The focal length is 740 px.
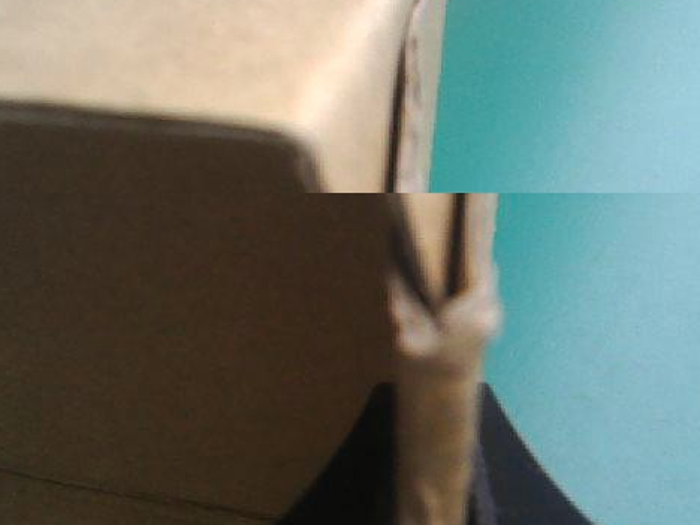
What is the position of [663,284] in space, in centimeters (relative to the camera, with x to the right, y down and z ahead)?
(12.7, 0.9, 30.1)

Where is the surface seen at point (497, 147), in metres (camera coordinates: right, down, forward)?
(0.070, -0.055, 0.351)

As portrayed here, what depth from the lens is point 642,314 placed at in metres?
0.292

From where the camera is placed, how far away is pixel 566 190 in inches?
13.14

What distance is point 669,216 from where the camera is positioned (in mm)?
325

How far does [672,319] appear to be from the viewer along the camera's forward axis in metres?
0.290

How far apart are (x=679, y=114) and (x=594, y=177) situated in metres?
0.066

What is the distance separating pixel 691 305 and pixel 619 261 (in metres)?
0.032

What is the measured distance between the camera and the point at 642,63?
0.390 metres

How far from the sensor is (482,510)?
2.96 inches

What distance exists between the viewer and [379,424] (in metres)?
0.105

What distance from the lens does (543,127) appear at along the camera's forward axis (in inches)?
14.19

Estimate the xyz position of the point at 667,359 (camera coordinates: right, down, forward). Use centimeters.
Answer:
(11.9, 3.6, 27.8)

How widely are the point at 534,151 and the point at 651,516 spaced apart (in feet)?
0.568

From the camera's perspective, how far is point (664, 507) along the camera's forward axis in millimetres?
243

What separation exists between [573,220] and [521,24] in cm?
14.5

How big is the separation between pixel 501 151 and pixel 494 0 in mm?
125

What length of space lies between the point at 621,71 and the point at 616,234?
115 mm
